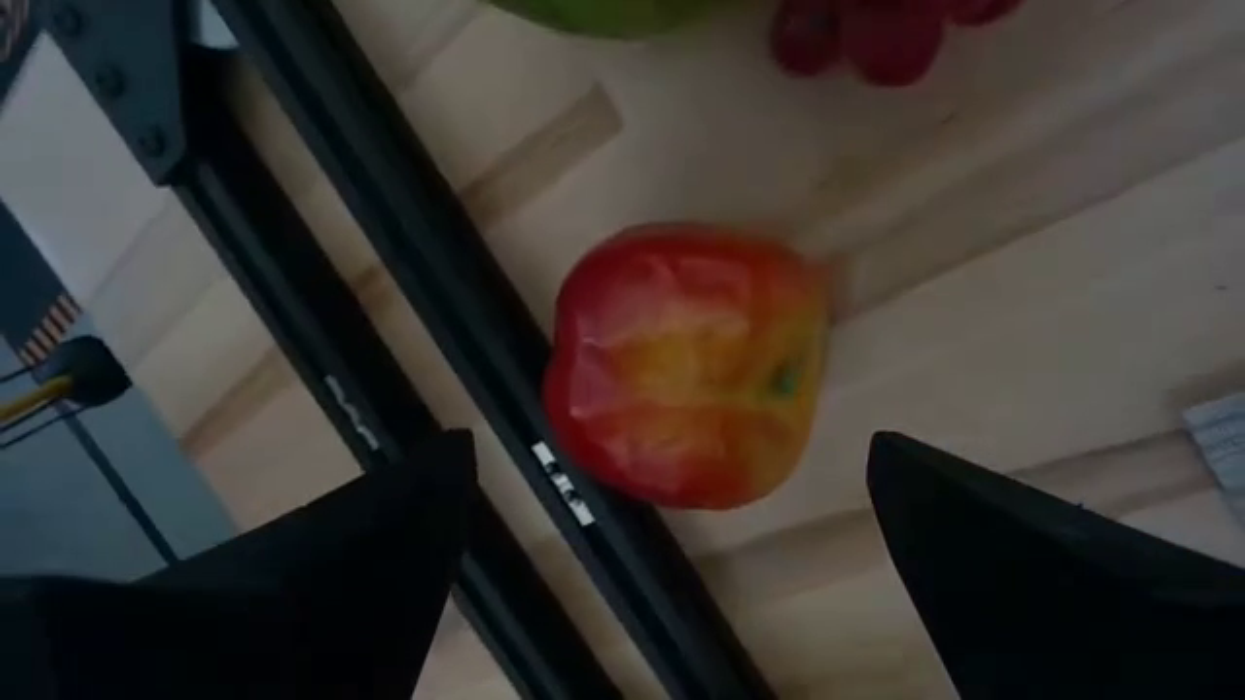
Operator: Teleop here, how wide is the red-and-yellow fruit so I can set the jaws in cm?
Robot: It's about 6.0 cm across.
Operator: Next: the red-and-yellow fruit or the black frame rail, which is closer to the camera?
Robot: The closer one is the red-and-yellow fruit.
